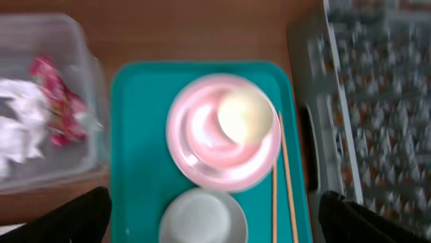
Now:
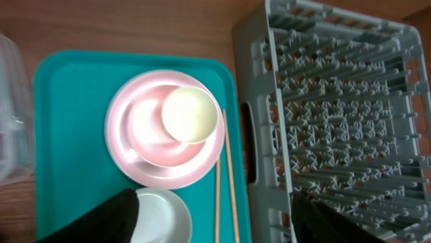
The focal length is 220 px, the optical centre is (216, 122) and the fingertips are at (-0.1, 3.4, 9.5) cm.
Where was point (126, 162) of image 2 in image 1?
[186, 164]
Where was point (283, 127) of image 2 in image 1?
[348, 131]
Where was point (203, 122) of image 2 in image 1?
[259, 123]
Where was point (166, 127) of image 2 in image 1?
[223, 128]
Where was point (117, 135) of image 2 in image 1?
[177, 138]
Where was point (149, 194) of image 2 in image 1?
[206, 197]
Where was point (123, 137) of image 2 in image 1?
[183, 140]
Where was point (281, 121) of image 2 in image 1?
[346, 124]
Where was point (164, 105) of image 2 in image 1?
[221, 107]
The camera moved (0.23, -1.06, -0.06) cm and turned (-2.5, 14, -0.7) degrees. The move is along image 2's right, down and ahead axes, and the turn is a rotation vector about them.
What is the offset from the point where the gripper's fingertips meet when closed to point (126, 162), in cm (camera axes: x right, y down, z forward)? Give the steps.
In image 1: (186, 164)
Lens distortion: small
Without the rotation = (186, 164) rotated by (2.5, -14, 0.7) degrees = (128, 156)
Disparity in y = 156 - 162 = -6 px, too small to triangulate
Estimated depth ≈ 31.6 cm
Right of the camera = (x - centre x) × depth / focal length = (126 - 216) × 31.6 / 220 = -12.9 cm
Down from the camera = (y - centre y) × depth / focal length = (162 - 122) × 31.6 / 220 = 5.7 cm
From the fingertips = (right, down, depth) - fingertips = (-12.9, 5.7, 31.6) - (-0.1, 3.4, 9.5) = (-12.8, 2.3, 22.1) cm
If I closed now, would that point be between the fingertips? no
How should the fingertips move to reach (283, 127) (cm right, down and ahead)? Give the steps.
In image 1: (348, 131)
Lens distortion: small
Without the rotation = (348, 131) rotated by (2.5, -14, 0.7) degrees = (283, 122)
Disparity in y = 122 - 127 = -5 px, too small to triangulate
Estimated depth ≈ 33.6 cm
Right of the camera ≈ 10.3 cm
Down from the camera ≈ 0.9 cm
From the fingertips = (right, down, depth) - fingertips = (10.3, 0.9, 33.6) - (-0.1, 3.4, 9.5) = (10.4, -2.5, 24.1) cm
If I closed now, would that point be between the fingertips? no
